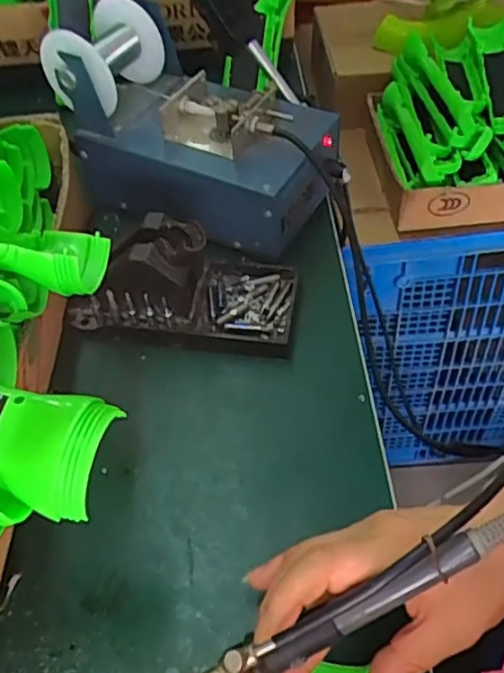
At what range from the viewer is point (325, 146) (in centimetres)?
49.5

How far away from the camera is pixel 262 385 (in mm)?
432

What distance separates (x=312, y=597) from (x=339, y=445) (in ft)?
0.49

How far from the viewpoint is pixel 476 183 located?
734mm

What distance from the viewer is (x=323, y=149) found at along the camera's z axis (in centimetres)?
49.5

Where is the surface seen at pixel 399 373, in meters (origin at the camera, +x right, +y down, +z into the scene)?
(0.222, 0.056, 0.967)

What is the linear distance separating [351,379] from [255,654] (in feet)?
0.69

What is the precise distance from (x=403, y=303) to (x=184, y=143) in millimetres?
451

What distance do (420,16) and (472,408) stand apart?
0.59 m

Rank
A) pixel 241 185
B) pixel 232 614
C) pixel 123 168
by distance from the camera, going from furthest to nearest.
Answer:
pixel 123 168 > pixel 241 185 > pixel 232 614

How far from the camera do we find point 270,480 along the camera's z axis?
0.39 m

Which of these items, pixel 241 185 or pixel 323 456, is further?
pixel 241 185

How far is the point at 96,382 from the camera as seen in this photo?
43.7 cm

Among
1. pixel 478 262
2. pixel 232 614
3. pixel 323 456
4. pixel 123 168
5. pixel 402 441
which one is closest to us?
pixel 232 614

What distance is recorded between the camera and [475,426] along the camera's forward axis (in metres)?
1.10

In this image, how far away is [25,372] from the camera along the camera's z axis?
37.1cm

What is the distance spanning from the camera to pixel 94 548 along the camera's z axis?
14.21 inches

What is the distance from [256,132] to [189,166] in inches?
2.18

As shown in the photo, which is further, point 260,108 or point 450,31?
point 450,31

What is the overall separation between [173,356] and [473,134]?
0.46 metres

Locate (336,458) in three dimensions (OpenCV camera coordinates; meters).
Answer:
(0.052, 0.075, 0.393)

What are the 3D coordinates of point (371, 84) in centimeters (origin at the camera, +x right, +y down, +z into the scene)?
(15.5, -32.7, 84.6)
